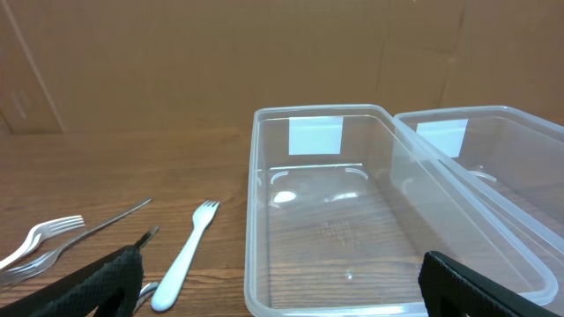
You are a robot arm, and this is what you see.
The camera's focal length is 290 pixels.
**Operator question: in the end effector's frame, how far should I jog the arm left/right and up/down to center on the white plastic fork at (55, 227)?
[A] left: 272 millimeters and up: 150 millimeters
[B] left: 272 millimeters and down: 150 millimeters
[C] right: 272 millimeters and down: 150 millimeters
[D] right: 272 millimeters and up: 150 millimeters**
[B] left: 272 millimeters and down: 150 millimeters

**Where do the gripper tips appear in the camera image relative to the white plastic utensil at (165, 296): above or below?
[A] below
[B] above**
[B] above

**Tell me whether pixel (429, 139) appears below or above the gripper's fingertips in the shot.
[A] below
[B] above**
[B] above

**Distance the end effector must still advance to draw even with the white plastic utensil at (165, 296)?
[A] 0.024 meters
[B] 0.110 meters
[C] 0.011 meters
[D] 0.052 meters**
[B] 0.110 meters

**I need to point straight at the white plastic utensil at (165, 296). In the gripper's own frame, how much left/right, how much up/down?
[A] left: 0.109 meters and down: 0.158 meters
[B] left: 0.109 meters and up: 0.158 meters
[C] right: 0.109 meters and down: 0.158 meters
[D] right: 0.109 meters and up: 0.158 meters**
[A] left: 0.109 meters and down: 0.158 meters

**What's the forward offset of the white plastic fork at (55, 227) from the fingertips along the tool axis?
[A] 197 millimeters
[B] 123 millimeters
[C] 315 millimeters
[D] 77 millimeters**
[A] 197 millimeters

